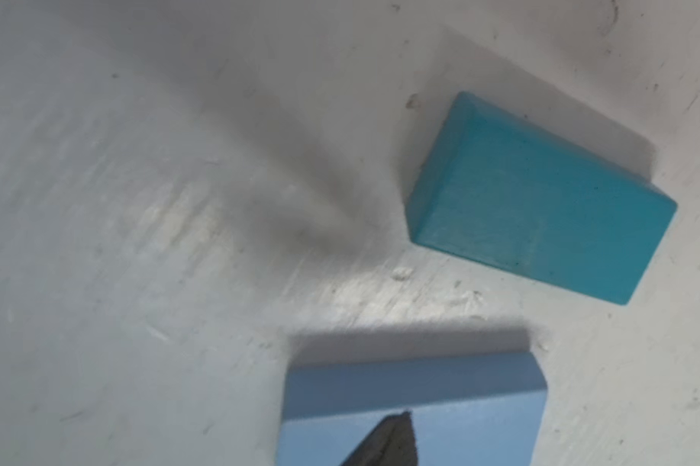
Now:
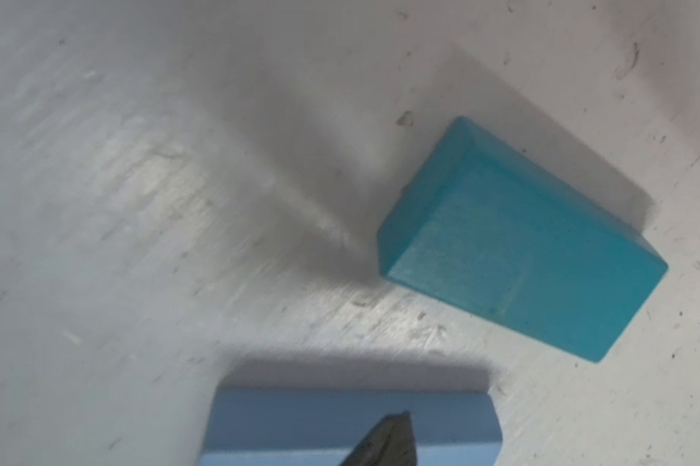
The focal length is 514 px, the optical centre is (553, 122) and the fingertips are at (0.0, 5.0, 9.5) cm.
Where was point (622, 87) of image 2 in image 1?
[608, 42]
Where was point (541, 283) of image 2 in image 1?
[559, 233]
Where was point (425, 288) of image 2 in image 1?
[452, 249]
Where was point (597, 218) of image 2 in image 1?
[603, 169]
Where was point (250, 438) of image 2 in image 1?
[323, 408]
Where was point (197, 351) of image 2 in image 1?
[265, 337]
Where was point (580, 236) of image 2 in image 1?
[589, 186]
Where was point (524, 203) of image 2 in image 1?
[530, 159]
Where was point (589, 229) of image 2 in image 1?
[597, 178]
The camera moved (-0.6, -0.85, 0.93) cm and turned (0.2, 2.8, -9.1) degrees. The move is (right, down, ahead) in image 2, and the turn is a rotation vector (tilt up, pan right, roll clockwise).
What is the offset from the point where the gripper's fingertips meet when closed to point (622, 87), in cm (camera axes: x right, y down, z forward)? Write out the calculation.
Same point in image 1: (608, 42)
Lens distortion: small, but non-square pixels can throw off triangulation
Estimated depth: about 12.0 cm
Right of the camera = (x - centre x) * depth / focal length = (622 - 553) * 12.0 / 514 = 1.6 cm
Down from the camera = (y - centre y) * depth / focal length = (87 - 122) * 12.0 / 514 = -0.8 cm
Offset = (right, down, depth) - fingertips = (1.6, -0.8, 12.0) - (0.0, 5.0, 9.5) = (1.6, -5.8, 2.5) cm
Is that point where the fingertips would close? no
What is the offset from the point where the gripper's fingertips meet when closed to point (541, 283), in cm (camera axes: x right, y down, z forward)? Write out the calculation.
Same point in image 1: (559, 233)
Lens distortion: small
Without the rotation = (559, 233) rotated by (-0.2, -2.8, 9.1) degrees = (516, 233)
Disparity in y = 233 - 283 = -50 px
Pixels from centre = 233 - 122 = 111 px
Depth = (focal length * move down - pixels from centre * move ahead) / disparity = (514 * (-0.85) - 111 * 0.93) / (-50) = (-436.9 - 103.23) / (-50) = -540.13 / (-50) = 10.8 cm
Right of the camera: about -0.3 cm
Down from the camera: about 3.2 cm
Offset = (right, down, depth) - fingertips = (-0.3, 3.2, 10.8) - (0.0, 5.0, 9.5) = (-0.3, -1.8, 1.3) cm
Is that point where the fingertips would close? no
